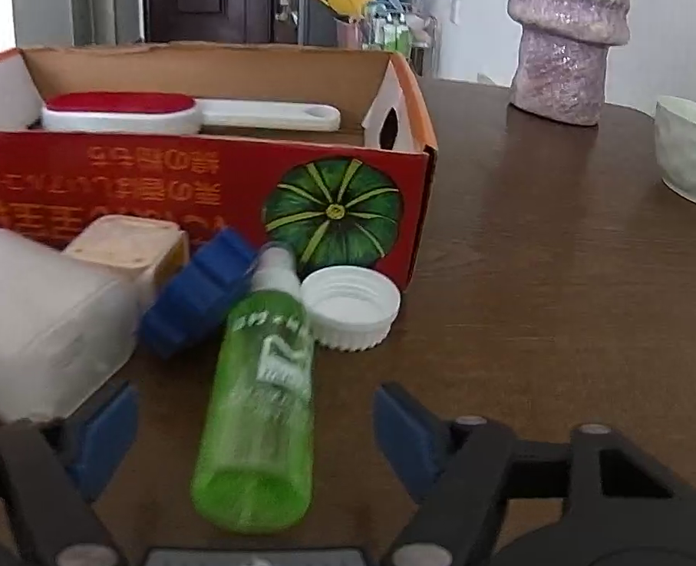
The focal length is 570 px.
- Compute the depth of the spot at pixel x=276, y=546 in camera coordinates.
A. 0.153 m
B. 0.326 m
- A. 0.153 m
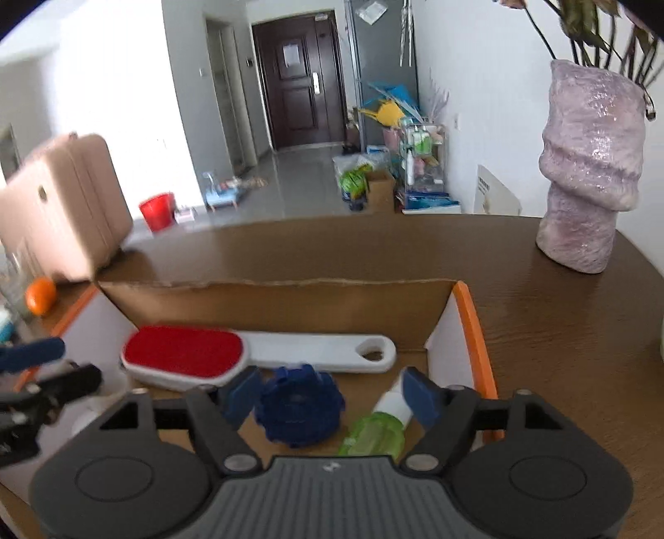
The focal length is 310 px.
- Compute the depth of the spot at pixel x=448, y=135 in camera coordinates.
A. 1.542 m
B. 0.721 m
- A. 1.542 m
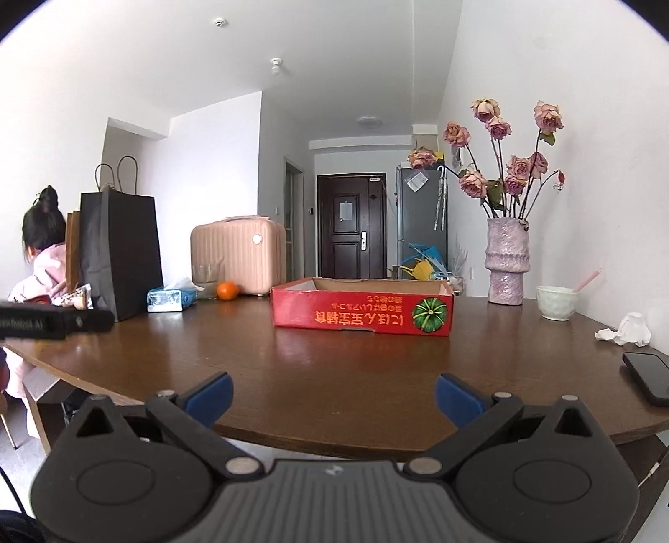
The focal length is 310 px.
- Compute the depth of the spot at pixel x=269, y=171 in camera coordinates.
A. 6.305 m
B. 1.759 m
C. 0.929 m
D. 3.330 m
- D. 3.330 m
